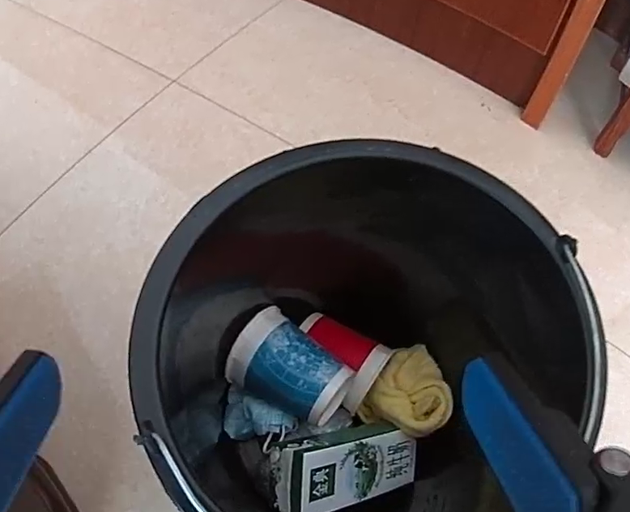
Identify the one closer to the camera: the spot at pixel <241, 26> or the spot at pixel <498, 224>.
The spot at pixel <498, 224>.
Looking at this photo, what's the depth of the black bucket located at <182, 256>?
9.3in.
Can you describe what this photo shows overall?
A dark bucket with a metal handle stands on a beige tiled floor, holding a few discarded-looking items such as paper cups, a carton and some cloth. Blue and black gripper fingers reach in from the lower edges of the view. Reddish-brown wooden furniture is visible at the top right.
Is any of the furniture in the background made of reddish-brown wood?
Yes, the furniture at the top right looks like reddish-brown wood.
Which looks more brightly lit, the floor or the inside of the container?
The floor.
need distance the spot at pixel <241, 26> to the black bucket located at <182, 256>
22.8in.
